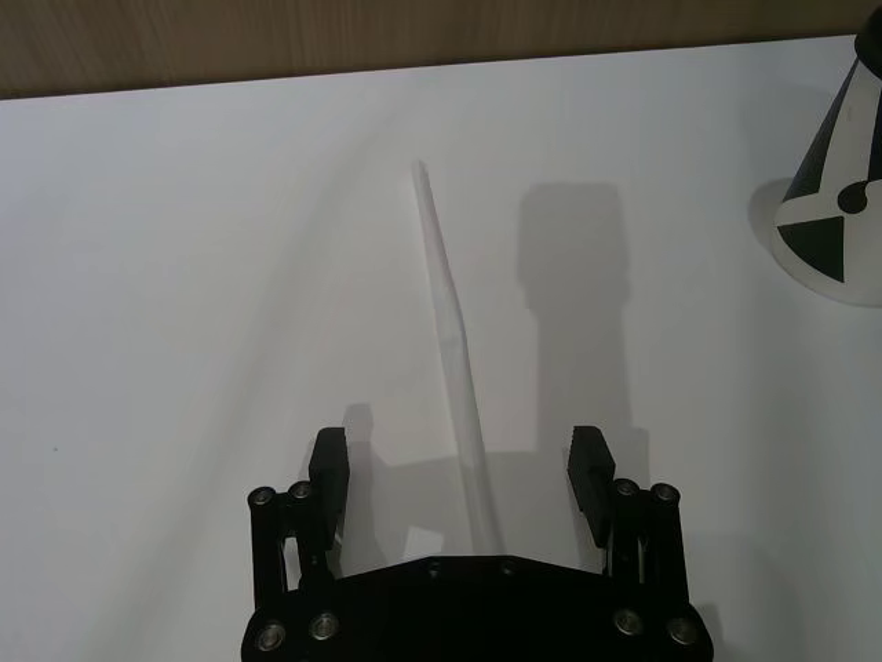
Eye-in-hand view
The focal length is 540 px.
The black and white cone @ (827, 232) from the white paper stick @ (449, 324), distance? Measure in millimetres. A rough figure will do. Best guess: 159 mm.
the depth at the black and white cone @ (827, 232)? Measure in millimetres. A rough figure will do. Approximately 220 mm.
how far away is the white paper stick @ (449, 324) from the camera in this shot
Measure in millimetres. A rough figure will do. It's roughly 222 mm from the lens.
